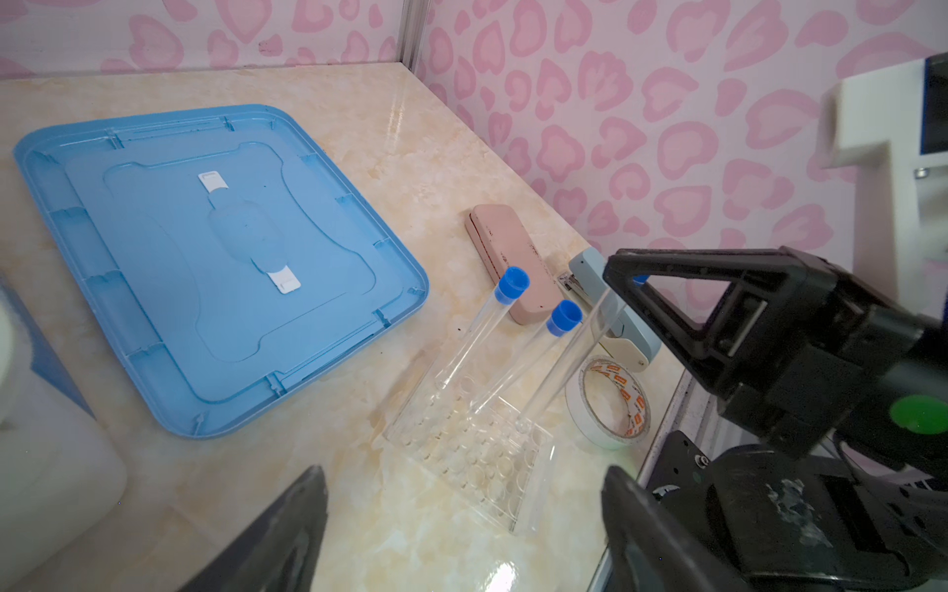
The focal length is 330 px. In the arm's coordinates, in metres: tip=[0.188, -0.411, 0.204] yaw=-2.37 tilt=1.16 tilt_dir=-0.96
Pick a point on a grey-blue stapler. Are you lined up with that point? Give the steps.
Grey-blue stapler: pixel (626, 328)
Spot straight below the gripper: (365, 540)
Offset right in the image ≈ 0.265 m
Offset up in the image ≈ 0.192 m
Image right, in the arm's axes = (cos(yaw), sin(yaw)) = (cos(-2.37), sin(-2.37)) = (-0.717, -0.697)
Image up, in the arm's axes = (-sin(yaw), cos(yaw)) = (0.697, -0.717)
Move = offset right * image right + offset up * image up = 0.265 * (-0.717, -0.697) + 0.192 * (0.697, -0.717) = (-0.056, -0.322) m
Target = tip + move = (0.188, -0.411) + (-0.056, -0.322) = (0.132, -0.733) m
Length of the move = sqrt((-0.056)^2 + (-0.322)^2) = 0.327 m
Lined up (within 0.02 m)? 0.327 >= 0.02, so no
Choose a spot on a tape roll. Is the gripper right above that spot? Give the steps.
Tape roll: pixel (610, 405)
Spot straight below the gripper: (365, 540)
Offset right in the image ≈ 0.252 m
Offset up in the image ≈ 0.119 m
Image right, in the arm's axes = (cos(yaw), sin(yaw)) = (cos(-2.37), sin(-2.37)) = (-0.717, -0.697)
Image up, in the arm's axes = (-sin(yaw), cos(yaw)) = (0.697, -0.717)
Move = offset right * image right + offset up * image up = 0.252 * (-0.717, -0.697) + 0.119 * (0.697, -0.717) = (-0.098, -0.261) m
Target = tip + move = (0.188, -0.411) + (-0.098, -0.261) = (0.090, -0.672) m
Length of the move = sqrt((-0.098)^2 + (-0.261)^2) = 0.279 m
Lined up (within 0.02 m)? 0.279 >= 0.02, so no
